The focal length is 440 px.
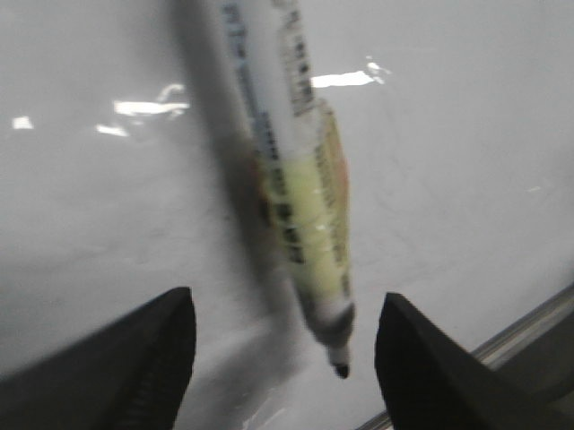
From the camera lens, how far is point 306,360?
0.526 ft

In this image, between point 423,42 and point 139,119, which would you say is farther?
point 423,42

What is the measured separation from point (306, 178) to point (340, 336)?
0.047 meters

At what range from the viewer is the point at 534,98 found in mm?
194

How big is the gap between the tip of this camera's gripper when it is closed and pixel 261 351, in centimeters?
3.6

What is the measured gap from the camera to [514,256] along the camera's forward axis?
0.741 feet

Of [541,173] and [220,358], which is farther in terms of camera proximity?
[541,173]

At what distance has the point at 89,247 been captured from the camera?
10.6 centimetres

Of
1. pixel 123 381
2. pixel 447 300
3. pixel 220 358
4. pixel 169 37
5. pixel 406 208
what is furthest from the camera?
pixel 447 300

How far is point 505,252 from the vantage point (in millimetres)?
219

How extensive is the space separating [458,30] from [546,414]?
0.129 metres

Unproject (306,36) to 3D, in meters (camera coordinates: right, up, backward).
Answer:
(0.005, 0.045, -0.123)

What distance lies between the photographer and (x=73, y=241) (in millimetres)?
103

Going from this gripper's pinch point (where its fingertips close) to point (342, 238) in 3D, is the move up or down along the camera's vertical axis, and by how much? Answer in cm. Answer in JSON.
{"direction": "up", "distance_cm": 2.3}

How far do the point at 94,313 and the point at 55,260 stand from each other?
0.018 metres

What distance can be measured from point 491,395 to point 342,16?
0.102m

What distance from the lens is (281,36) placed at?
8.0 centimetres

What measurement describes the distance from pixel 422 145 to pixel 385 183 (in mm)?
21

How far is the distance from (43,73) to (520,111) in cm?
18.1

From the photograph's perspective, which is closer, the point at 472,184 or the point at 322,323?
the point at 322,323

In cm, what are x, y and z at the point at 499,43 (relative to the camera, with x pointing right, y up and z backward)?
(8.1, 5.9, -17.0)

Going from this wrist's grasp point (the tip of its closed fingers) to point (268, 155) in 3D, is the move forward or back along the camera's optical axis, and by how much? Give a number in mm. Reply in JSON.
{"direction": "back", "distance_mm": 26}

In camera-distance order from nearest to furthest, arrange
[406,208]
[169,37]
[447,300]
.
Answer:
[169,37], [406,208], [447,300]

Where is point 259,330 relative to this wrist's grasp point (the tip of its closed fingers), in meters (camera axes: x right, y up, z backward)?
(-0.009, -0.010, -0.027)

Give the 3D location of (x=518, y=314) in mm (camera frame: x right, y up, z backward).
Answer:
(128, -65, -248)

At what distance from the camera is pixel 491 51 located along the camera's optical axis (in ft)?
0.554

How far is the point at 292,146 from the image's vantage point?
89mm
